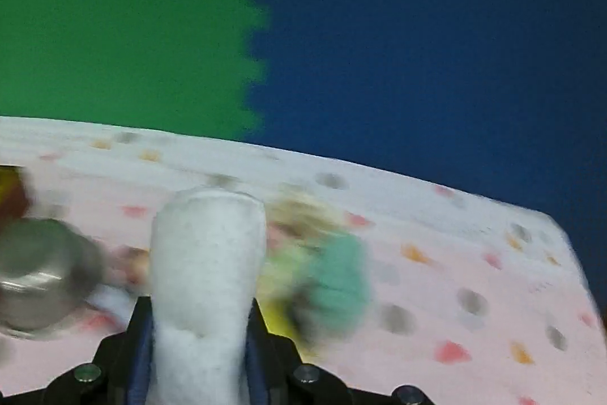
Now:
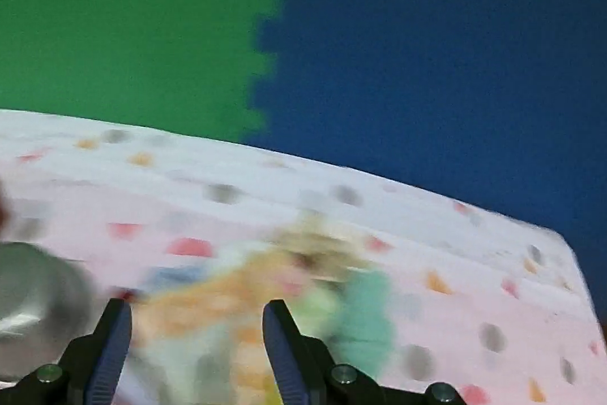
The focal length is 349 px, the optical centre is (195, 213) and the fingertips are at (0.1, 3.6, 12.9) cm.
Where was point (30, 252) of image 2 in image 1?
[54, 225]
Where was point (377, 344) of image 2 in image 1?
[354, 297]
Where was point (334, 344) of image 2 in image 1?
[307, 290]
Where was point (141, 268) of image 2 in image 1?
[149, 240]
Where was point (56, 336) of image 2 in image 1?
[76, 291]
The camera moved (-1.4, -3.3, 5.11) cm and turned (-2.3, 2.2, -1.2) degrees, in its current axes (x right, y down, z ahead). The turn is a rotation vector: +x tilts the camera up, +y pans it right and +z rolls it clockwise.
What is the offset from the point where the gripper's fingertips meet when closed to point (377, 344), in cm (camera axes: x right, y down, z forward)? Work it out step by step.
Same point in image 1: (354, 297)
Lens distortion: too large to triangulate
Estimated depth ≈ 19.7 cm
Right of the camera ≈ 12.2 cm
Down from the camera ≈ 8.8 cm
From the fingertips = (right, down, depth) − fingertips = (12.2, 8.8, 19.7) − (0.1, 3.6, 12.9) = (12.1, 5.2, 6.8) cm
Is that point where the fingertips would close? no
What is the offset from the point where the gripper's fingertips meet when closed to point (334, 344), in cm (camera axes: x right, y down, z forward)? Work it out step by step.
Same point in image 1: (307, 290)
Lens distortion: too large to triangulate
Estimated depth ≈ 19.8 cm
Right of the camera ≈ 8.9 cm
Down from the camera ≈ 8.4 cm
From the fingertips = (right, down, depth) − fingertips = (8.9, 8.4, 19.8) − (0.1, 3.6, 12.9) = (8.8, 4.8, 6.9) cm
Is that point where the fingertips would close? no
